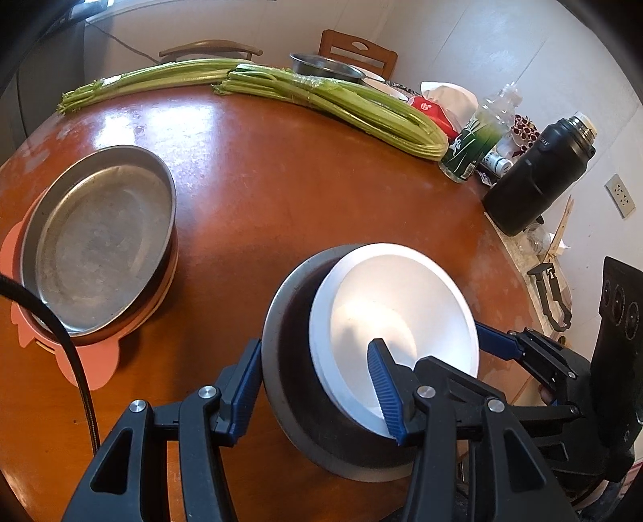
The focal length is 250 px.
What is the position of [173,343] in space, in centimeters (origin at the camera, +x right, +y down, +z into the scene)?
(-9.3, 4.0, 13.4)

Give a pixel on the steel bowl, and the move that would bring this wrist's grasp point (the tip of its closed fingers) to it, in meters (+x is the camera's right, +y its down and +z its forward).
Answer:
[289, 385], offset (-0.013, 0.013, -0.026)

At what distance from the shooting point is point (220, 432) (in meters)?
0.064

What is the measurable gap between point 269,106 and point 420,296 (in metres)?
0.354

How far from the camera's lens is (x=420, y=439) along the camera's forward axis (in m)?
0.063

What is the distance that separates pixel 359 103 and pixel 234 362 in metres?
0.379

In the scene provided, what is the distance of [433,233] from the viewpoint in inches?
10.63

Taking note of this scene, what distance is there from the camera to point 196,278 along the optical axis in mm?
159

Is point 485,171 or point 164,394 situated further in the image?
point 485,171

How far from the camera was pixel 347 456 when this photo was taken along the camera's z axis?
0.313ft

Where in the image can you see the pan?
[96,249]

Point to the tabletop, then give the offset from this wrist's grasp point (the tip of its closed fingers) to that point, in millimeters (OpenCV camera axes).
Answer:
(302, 200), offset (-16, -111, 94)

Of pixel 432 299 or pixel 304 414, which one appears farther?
pixel 432 299

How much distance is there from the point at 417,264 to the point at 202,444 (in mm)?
141

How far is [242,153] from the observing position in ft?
0.771

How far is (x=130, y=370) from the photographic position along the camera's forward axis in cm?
11.5

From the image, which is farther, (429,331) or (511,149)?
(511,149)

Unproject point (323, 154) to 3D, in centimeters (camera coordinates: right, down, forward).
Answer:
(0.5, -15.5, 27.6)

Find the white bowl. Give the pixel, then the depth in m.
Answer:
[394, 321], 0.164 m

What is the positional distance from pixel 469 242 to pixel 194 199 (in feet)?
1.100

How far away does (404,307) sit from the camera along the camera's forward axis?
163mm
